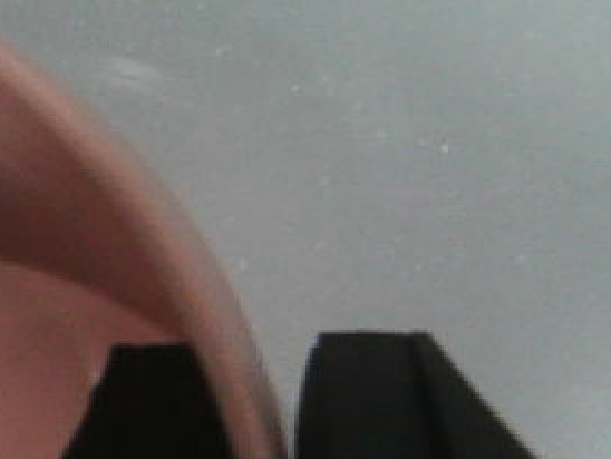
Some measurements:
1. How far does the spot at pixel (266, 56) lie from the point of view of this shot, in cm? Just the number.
17.4
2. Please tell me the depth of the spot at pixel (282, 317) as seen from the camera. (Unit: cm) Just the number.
17.4
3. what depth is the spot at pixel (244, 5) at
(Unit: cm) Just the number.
17.4
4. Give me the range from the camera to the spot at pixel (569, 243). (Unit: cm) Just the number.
17.1
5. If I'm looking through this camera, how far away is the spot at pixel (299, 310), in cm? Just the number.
17.4
